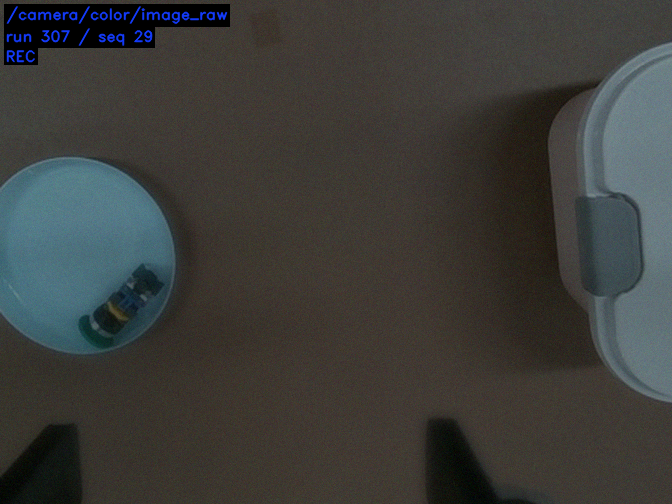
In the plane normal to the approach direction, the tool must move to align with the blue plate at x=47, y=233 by 22.1 cm to the left and 0.6 cm up.
